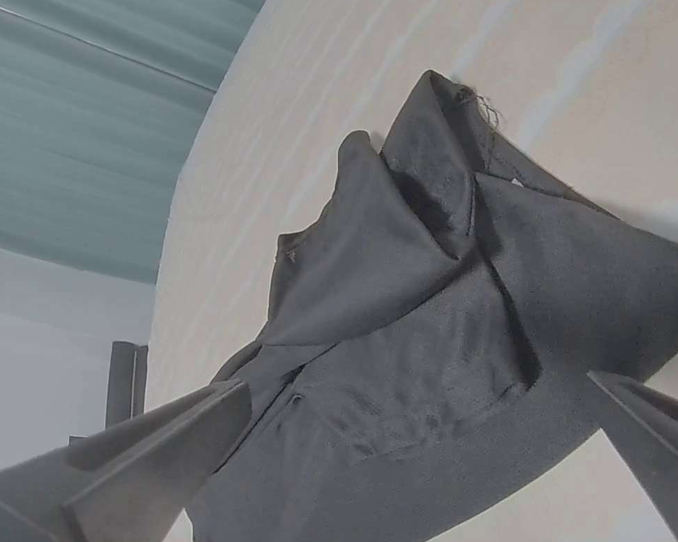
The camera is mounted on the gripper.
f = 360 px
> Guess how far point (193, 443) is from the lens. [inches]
3.1 in
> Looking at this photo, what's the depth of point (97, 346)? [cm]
223.5 cm
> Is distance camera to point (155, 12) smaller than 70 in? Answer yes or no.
yes
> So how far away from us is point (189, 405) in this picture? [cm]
8.5 cm
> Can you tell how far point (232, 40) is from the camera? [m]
1.372 m
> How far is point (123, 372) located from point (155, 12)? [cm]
205.2 cm
